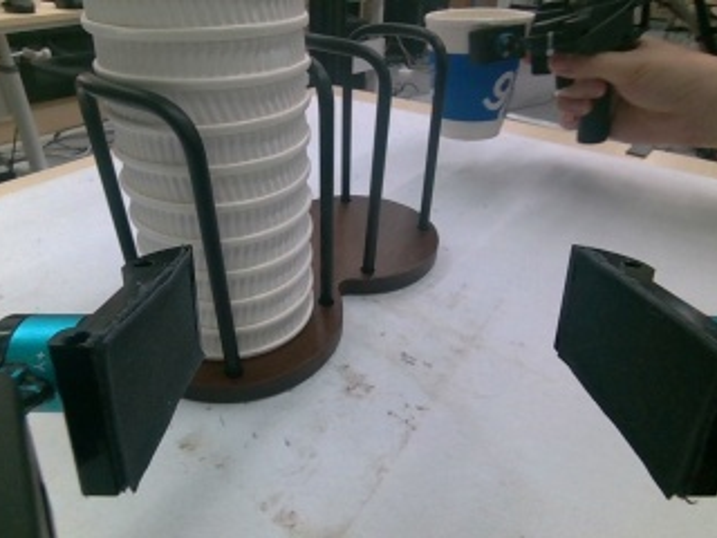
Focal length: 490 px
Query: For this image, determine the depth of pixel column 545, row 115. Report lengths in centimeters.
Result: The camera is 280.4 cm from pixel column 545, row 115.
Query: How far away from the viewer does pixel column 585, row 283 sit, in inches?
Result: Estimated at 4.0 in.
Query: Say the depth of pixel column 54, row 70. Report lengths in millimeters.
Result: Estimated at 2236 mm.
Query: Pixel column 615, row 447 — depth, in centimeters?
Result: Pixel column 615, row 447 sits about 20.4 cm away.
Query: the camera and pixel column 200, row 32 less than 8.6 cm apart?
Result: No.
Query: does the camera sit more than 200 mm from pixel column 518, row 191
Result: Yes.
